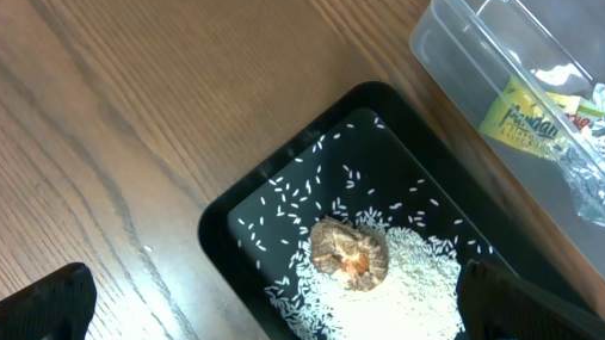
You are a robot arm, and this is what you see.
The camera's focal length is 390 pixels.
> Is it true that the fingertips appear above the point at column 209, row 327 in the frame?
yes
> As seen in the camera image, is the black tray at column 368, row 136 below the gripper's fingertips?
no
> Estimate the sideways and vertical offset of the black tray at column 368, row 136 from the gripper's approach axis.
right by 3.0 inches, down by 2.6 inches
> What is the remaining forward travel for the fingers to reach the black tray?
9.0 inches
